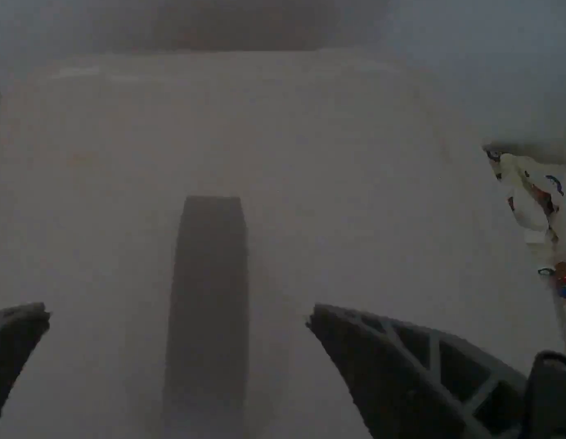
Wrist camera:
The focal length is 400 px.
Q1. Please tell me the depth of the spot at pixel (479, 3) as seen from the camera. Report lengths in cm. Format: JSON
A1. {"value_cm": 41.2}

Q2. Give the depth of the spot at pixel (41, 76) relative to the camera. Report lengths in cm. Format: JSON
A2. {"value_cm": 23.8}

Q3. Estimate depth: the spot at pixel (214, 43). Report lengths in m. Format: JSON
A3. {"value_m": 0.432}

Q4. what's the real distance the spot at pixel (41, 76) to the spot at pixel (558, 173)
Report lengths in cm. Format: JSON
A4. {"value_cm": 58.6}

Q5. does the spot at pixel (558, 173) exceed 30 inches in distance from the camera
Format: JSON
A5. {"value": false}

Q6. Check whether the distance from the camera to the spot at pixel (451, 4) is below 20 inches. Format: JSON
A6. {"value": true}

